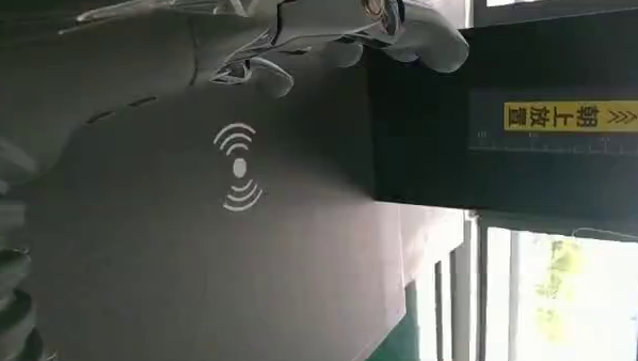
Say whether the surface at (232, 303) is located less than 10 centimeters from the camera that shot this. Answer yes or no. no
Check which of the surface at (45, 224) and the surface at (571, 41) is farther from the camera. surface at (571, 41)
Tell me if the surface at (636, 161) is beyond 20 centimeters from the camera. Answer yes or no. yes
